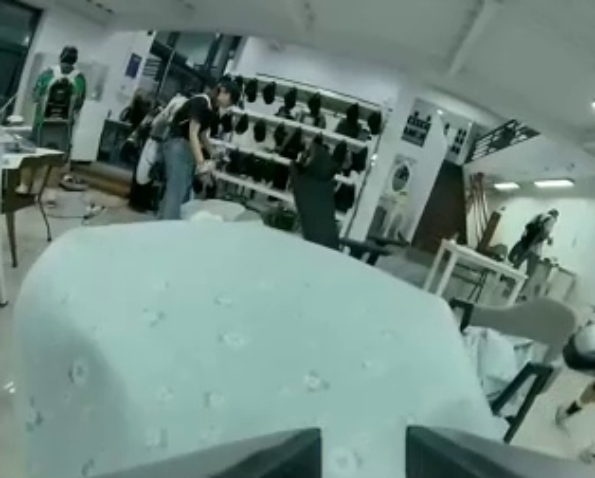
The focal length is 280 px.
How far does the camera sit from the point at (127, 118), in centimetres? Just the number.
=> 556.4
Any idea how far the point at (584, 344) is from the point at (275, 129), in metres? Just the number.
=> 3.376
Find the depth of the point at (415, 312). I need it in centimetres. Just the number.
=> 48.2
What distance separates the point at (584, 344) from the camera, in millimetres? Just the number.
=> 131
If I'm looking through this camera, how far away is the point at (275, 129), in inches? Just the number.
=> 126.7
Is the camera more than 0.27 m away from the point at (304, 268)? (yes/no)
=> yes
